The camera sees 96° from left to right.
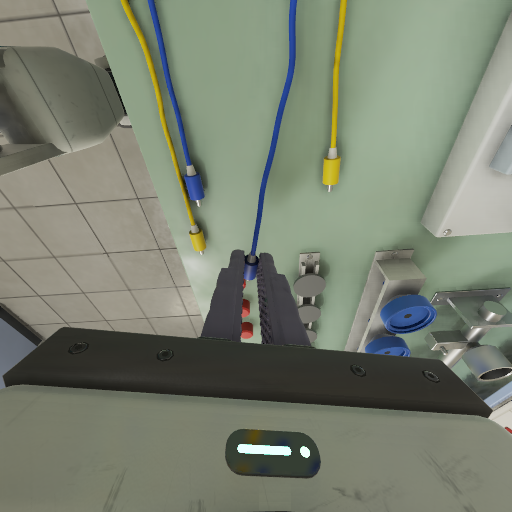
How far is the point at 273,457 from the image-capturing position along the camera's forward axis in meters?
0.045

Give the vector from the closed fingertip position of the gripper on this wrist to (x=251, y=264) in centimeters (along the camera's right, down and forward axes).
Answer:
(0.1, 0.0, -1.0)

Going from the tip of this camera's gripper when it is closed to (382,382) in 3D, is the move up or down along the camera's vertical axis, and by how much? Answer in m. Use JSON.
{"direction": "down", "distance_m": 0.031}

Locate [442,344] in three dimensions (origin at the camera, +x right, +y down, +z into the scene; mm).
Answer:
(260, 124, 322)

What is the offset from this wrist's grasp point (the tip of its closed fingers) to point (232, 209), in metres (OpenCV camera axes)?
(-0.019, -0.055, 0.028)

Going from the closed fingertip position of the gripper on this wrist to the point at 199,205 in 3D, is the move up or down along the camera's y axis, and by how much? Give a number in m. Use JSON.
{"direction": "up", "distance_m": 0.056}

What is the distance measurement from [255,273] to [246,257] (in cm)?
1.8

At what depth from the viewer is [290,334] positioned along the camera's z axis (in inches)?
3.94

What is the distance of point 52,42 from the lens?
738 mm

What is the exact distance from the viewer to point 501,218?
21.3 cm

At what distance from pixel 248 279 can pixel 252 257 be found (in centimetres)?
2.7

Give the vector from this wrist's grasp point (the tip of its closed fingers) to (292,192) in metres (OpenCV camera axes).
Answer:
(0.040, -0.069, 0.017)

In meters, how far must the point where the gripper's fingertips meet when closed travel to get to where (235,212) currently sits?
0.062

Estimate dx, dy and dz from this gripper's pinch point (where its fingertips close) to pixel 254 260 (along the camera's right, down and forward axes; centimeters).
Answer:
(0.3, -0.3, -0.9)

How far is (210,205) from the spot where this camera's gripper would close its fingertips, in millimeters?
75

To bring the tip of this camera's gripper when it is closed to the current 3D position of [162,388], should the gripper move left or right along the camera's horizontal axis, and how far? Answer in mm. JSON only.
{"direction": "left", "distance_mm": 19}

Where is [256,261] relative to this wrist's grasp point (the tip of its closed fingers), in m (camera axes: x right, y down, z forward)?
(0.005, -0.002, -0.007)

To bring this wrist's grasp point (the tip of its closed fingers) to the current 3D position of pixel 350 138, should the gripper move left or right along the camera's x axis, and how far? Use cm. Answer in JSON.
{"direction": "right", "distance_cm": 8.5}

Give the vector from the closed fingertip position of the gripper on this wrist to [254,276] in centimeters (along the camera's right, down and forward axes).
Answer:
(0.3, 1.2, 0.4)
